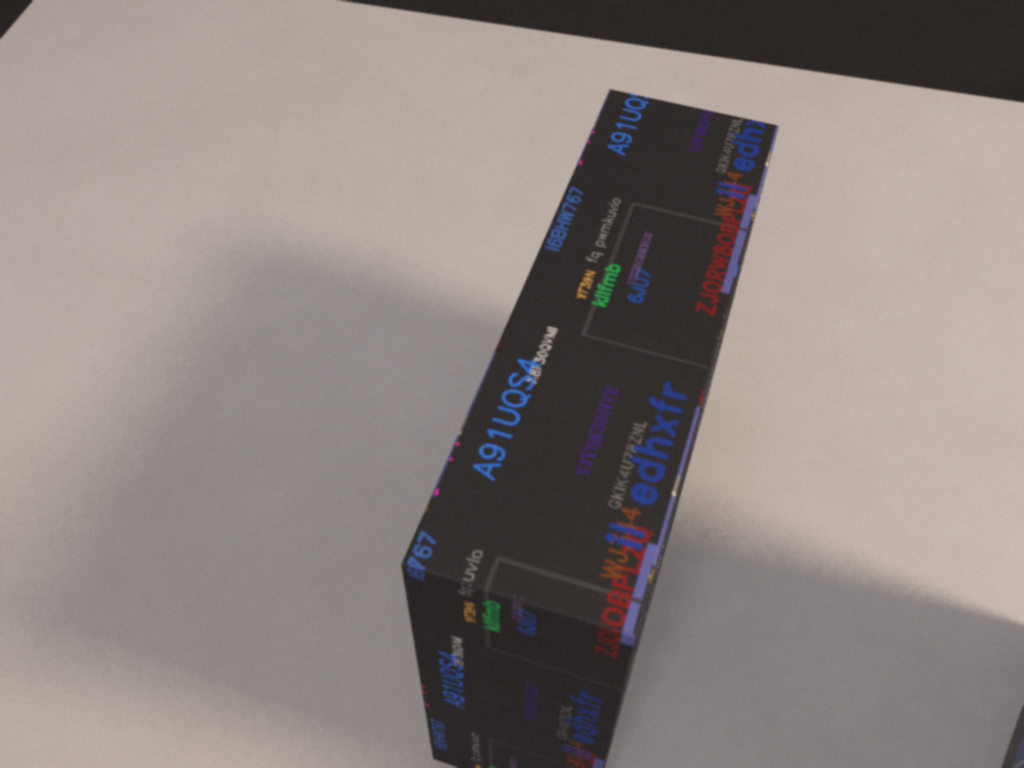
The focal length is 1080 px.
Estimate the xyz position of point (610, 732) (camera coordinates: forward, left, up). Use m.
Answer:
(0.312, -0.029, -0.101)

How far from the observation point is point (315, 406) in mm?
485

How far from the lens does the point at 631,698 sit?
40.6 centimetres

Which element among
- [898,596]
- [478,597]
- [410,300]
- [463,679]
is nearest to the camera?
[478,597]

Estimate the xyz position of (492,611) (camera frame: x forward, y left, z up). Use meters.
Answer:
(0.272, 0.005, -0.057)

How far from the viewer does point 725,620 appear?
0.425 m

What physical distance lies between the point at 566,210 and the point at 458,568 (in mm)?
129

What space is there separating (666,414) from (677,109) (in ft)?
0.423

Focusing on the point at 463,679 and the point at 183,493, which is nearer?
the point at 463,679

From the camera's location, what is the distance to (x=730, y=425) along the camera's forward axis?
1.577ft

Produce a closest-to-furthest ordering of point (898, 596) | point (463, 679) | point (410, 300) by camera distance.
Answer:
point (463, 679), point (898, 596), point (410, 300)

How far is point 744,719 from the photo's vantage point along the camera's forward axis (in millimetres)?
402

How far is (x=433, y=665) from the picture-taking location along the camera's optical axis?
31.6 cm

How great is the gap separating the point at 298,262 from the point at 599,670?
1.046 ft

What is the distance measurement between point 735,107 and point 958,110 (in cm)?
12.6

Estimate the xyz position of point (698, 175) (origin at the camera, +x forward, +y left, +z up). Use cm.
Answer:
(35.1, -6.1, 6.8)

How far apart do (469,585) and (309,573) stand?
188 mm

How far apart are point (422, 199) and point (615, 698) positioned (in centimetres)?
33.7

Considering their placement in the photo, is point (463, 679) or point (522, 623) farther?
point (463, 679)

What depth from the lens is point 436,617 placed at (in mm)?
287

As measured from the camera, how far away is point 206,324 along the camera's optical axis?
51.3cm

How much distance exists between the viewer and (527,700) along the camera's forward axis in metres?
0.313

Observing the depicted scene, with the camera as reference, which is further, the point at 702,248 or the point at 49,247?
the point at 49,247
